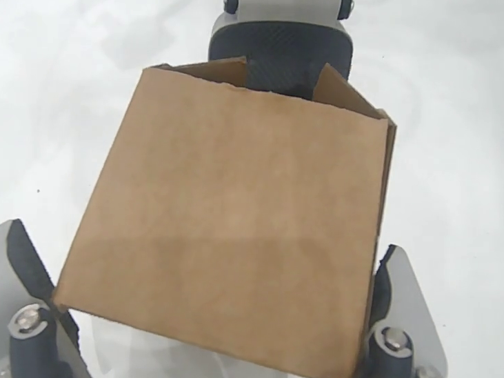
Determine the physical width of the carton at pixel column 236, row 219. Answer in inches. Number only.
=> 3.3
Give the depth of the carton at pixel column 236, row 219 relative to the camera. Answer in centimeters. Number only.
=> 9.0
